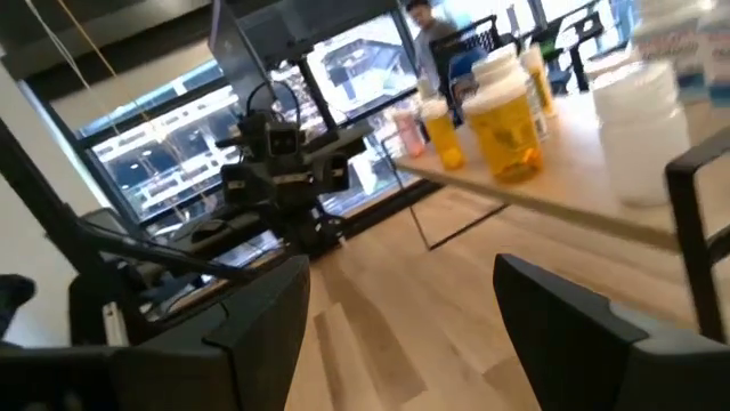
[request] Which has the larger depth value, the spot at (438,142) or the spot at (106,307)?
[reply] The farther one is the spot at (106,307).
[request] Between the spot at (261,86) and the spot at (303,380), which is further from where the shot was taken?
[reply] The spot at (261,86) is the more distant one.
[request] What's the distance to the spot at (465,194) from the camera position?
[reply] The camera is 27.6 inches from the spot at (465,194).
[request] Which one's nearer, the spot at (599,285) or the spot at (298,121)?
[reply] It's the spot at (599,285).
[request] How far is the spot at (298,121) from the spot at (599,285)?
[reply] Around 17.8 inches, point to point.
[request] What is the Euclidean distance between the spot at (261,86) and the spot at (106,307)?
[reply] Estimated: 28.3 inches.
